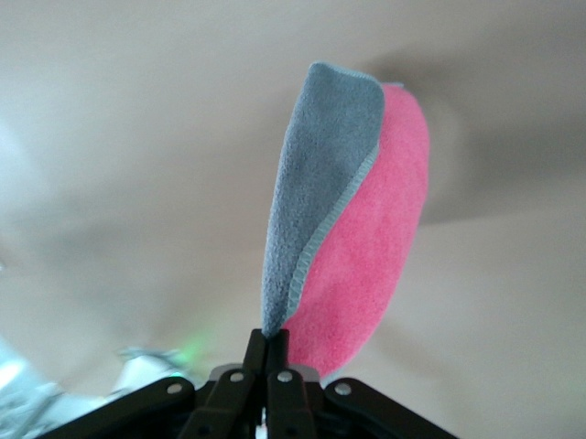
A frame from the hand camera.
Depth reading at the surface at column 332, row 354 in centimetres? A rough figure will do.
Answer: around 19 cm
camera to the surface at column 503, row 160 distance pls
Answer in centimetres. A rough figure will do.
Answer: around 38 cm
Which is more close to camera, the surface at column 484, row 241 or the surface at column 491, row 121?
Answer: the surface at column 491, row 121
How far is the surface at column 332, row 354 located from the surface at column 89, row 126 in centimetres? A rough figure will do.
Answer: around 50 cm
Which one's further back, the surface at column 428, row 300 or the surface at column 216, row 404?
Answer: the surface at column 428, row 300
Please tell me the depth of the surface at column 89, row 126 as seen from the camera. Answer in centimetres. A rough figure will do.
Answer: around 52 cm
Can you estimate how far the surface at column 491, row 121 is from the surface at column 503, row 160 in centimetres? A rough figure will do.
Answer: around 5 cm
